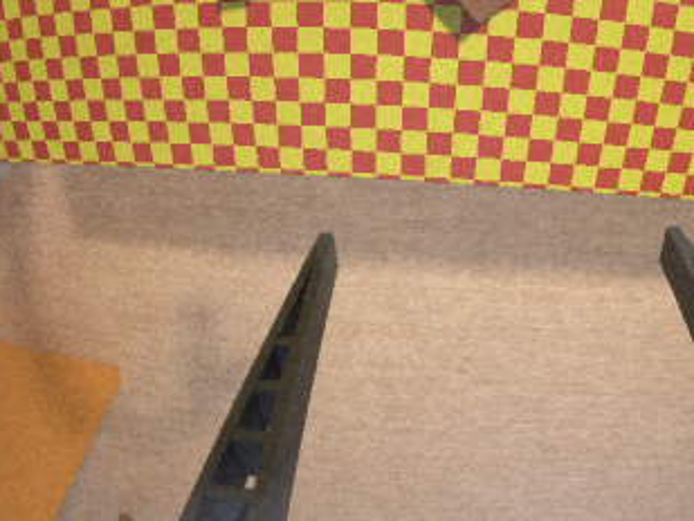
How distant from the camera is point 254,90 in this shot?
362mm

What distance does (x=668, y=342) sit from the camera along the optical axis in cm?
148.8

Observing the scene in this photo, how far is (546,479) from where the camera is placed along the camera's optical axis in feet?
6.447

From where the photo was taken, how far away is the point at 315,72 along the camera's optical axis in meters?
0.348

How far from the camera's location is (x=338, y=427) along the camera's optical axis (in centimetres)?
191.8

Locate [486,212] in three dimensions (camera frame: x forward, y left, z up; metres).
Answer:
(1.330, -0.326, 0.113)

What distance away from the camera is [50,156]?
42.1cm

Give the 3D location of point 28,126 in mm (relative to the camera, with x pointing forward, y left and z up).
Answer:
(408, 257, 99)

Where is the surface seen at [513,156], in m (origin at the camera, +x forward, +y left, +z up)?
(0.358, -0.107, 0.067)

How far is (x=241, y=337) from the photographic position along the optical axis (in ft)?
5.650

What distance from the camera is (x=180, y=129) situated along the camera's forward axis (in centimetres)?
38.7

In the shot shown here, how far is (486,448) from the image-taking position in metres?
1.881
